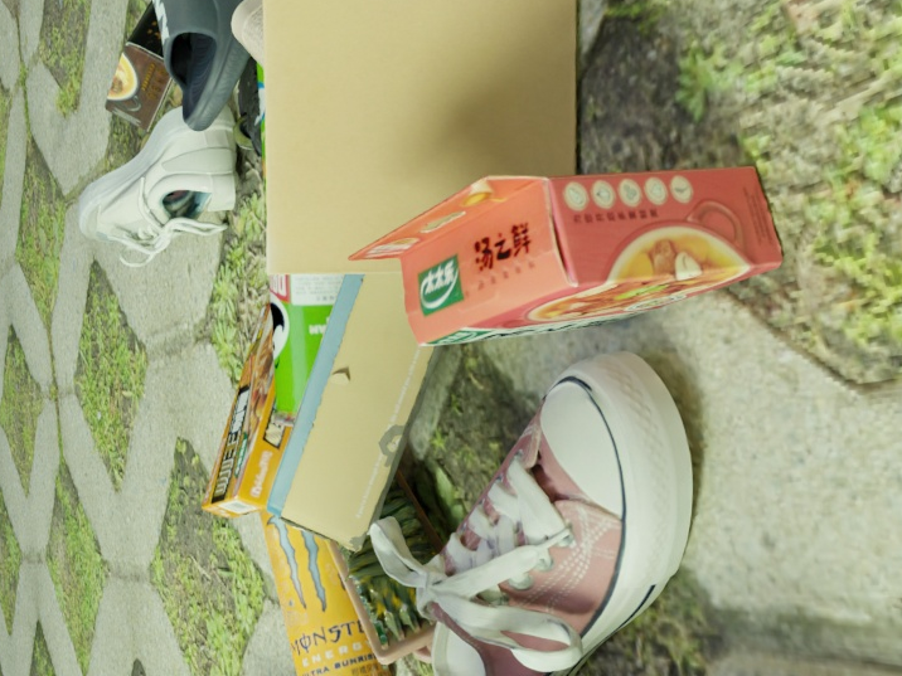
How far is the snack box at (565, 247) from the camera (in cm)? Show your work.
Edges: (351, 258), (768, 200)
Actual size across the view ≈ 16.9 cm
Apparent size = sqrt((768 - 351)^2 + (258 - 200)^2) = 421 px
Focal length ≈ 1160 px
Depth = focal length * actual size / apparent size = 1160 * 16.9 / 421 = 46.6 cm
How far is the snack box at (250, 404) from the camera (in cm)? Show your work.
Edges: (282, 308), (222, 517)
Actual size across the view ≈ 14.7 cm
Apparent size = sqrt((282 - 222)^2 + (517 - 308)^2) = 217 px
Depth = focal length * actual size / apparent size = 1160 * 14.7 / 217 = 78.6 cm
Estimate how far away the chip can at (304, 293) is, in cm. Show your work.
Edges: (260, 66), (274, 434)
Actual size across the view ≈ 22.8 cm
Apparent size = sqrt((274 - 260)^2 + (434 - 66)^2) = 368 px
Depth = focal length * actual size / apparent size = 1160 * 22.8 / 368 = 71.9 cm
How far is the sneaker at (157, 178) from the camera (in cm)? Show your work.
Edges: (91, 238), (230, 111)
Actual size across the view ≈ 15.9 cm
Apparent size = sqrt((230 - 91)^2 + (238 - 111)^2) = 188 px
Depth = focal length * actual size / apparent size = 1160 * 15.9 / 188 = 98.1 cm
